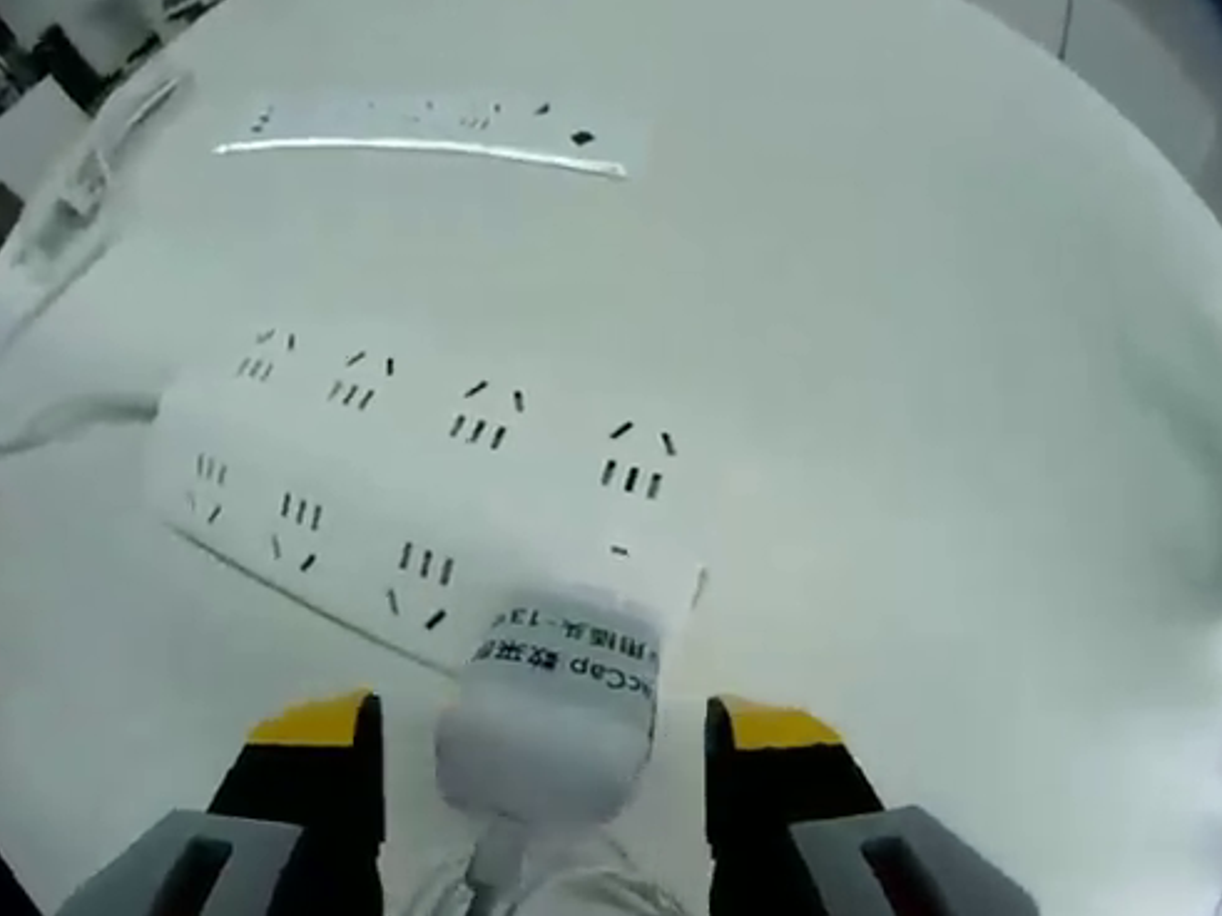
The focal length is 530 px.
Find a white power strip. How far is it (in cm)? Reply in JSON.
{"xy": [367, 471], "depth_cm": 14.9}
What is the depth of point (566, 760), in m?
0.08
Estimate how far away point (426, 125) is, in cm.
24.8
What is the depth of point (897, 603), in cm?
15.6
